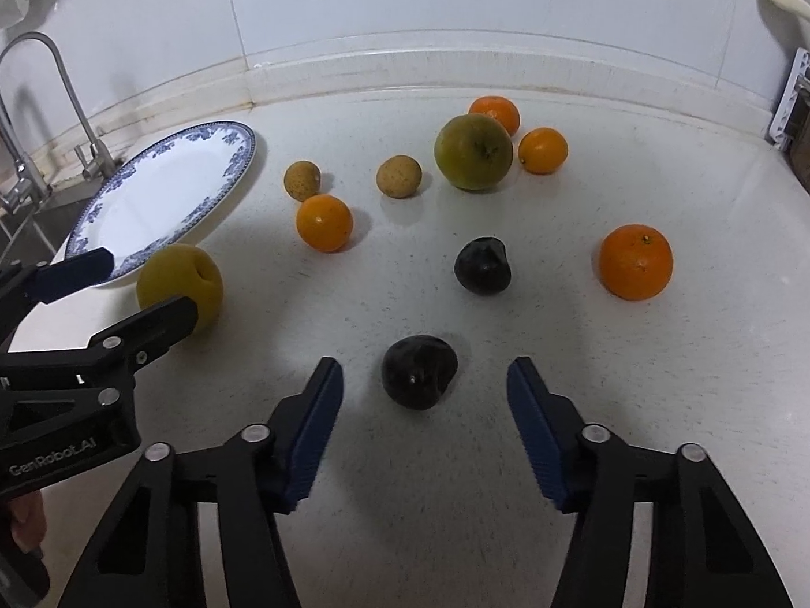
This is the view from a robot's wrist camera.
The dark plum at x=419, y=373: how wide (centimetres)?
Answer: About 2.8 centimetres
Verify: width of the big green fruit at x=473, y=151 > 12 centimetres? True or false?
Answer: False
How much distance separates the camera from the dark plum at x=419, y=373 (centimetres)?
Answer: About 12.7 centimetres
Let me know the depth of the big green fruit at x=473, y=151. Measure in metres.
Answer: About 0.198 metres
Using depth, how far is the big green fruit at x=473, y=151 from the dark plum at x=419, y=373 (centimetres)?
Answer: About 13.1 centimetres
